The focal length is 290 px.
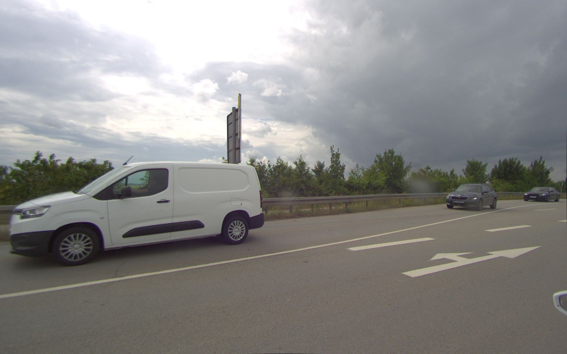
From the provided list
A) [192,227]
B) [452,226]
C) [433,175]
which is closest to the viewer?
[192,227]

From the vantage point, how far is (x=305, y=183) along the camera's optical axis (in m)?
20.6

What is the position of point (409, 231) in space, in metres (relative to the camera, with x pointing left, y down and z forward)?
(-3.75, 1.52, 8.81)

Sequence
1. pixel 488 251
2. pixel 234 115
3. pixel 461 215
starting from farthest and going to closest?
pixel 234 115, pixel 461 215, pixel 488 251

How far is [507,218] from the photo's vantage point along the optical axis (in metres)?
12.9

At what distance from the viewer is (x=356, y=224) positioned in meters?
9.88

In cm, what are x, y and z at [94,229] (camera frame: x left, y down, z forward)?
(330, 83, 503)

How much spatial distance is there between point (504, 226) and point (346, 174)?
1796cm

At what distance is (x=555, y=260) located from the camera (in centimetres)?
578

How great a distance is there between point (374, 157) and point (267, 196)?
82.9 feet

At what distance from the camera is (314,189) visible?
67.4 ft

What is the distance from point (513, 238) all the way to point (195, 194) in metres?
8.49

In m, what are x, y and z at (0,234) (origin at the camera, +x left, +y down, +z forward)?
(6.39, 1.18, 6.50)

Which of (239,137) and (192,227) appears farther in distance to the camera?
(239,137)

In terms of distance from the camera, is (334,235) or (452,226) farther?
(452,226)

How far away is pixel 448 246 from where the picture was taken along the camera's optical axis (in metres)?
6.85

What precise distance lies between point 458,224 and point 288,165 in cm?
1156

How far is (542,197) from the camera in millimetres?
28581

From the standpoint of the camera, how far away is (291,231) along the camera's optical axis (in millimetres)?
8296

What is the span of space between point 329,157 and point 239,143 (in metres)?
10.9

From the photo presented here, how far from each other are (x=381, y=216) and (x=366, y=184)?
12355 millimetres

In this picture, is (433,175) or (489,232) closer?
(489,232)

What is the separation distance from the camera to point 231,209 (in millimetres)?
6593
